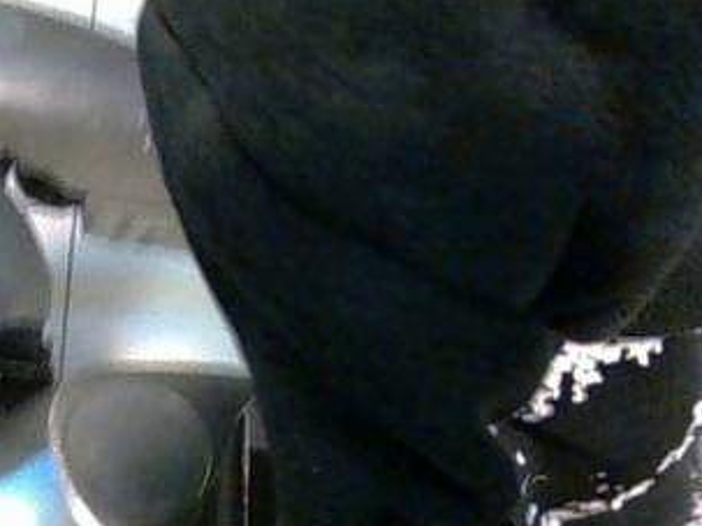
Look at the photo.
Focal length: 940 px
> How far would I have to move to get from the garment at x=490, y=84 to the spot at pixel x=24, y=334 in a straight line?
29.4 cm.
> How far would I have to move to get from the spot at pixel x=119, y=214 to the spot at pixel x=540, y=513 in a straight line?
34.6 cm.
> How far would I have to move to get from the spot at pixel x=578, y=191 to the spot at pixel x=327, y=304 in a straight line?
1.7 cm.
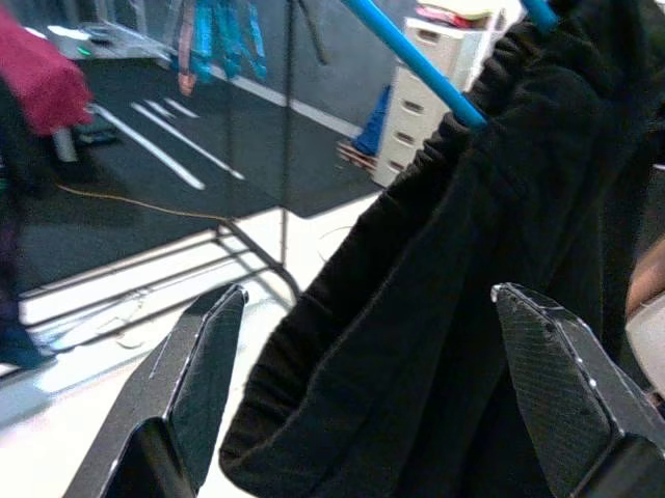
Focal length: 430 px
> How far would I have to move to get from the spot at pixel x=637, y=414 to the spot at pixel x=631, y=454 in a straight line?
0.6 cm.
> How far would I have to move to get from the spot at pixel x=568, y=471 to the spot at pixel x=584, y=427 in a straight line?
1.0 cm.
> How far would I have to move to get from the spot at pixel x=567, y=399 to the spot at pixel x=600, y=388 in a straight line?
0.7 cm.
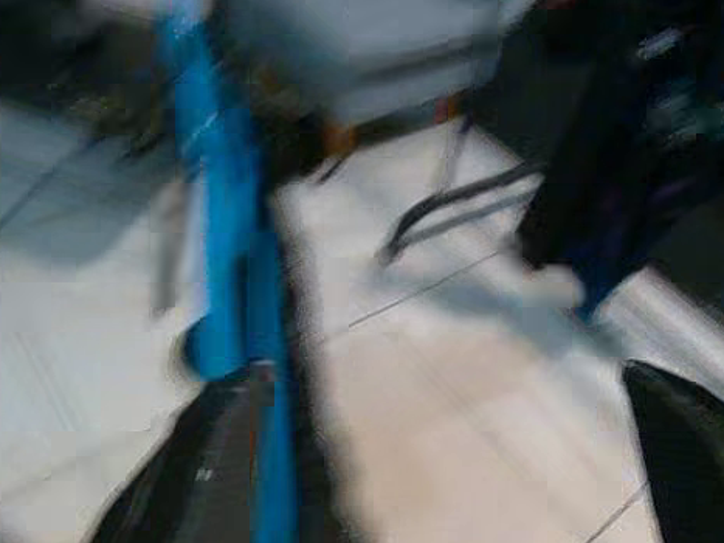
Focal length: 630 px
> How far would I have to move to get from the spot at pixel x=30, y=469 to the spot at pixel x=237, y=487 in a straight line?
94.0 cm.
> How far would I have to move to get from the spot at pixel x=566, y=154 to the spot at pixel x=720, y=168 in a straight line?
20.4 cm.
> How far would I have to move to get from the spot at pixel x=524, y=219 to the spot at pixel x=413, y=373 in a straight line?
32.4 cm.
